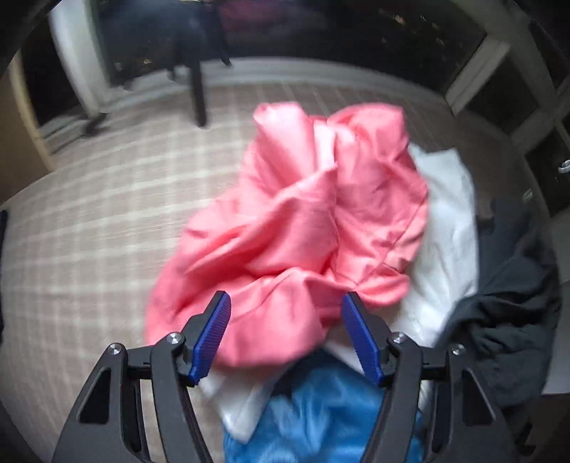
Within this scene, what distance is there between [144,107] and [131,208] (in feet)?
0.70

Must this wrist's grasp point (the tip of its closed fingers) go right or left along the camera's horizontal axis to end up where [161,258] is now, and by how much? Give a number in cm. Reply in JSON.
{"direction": "left", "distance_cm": 13.4}

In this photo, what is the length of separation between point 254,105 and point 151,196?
209mm

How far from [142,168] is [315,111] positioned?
0.28 meters

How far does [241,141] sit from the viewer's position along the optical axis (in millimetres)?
272

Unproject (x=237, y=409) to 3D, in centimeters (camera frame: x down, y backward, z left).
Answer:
(15.3, -15.0, 4.3)

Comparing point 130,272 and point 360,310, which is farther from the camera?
point 130,272

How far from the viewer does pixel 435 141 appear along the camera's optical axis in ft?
1.16

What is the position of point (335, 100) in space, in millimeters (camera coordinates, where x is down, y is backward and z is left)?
(-251, -333, -90)

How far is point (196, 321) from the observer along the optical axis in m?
0.09

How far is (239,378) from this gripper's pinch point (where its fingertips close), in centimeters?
10.1

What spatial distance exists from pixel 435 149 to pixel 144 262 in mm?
525

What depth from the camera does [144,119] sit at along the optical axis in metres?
0.27

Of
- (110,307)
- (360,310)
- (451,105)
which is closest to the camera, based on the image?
(360,310)

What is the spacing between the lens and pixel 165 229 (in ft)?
0.72

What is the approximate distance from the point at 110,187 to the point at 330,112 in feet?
1.17

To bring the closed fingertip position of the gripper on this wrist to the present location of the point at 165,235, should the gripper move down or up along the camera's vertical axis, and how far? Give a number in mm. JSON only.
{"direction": "up", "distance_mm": 41}

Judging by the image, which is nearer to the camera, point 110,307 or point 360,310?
point 360,310

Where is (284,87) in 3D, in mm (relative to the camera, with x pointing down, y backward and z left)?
(-273, -327, 2)

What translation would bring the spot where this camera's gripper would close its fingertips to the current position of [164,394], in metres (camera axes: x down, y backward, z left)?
(0.009, 0.085, 0.036)

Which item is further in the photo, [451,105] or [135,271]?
[451,105]

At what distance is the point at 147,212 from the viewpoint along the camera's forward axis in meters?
0.22

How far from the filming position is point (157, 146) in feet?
0.83

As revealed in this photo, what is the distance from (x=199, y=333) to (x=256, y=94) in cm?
36.6

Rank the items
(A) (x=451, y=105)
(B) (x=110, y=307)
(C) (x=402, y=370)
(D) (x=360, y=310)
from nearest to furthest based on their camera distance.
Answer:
(C) (x=402, y=370) → (D) (x=360, y=310) → (B) (x=110, y=307) → (A) (x=451, y=105)

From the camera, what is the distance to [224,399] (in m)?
0.15

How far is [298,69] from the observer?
1.098 ft
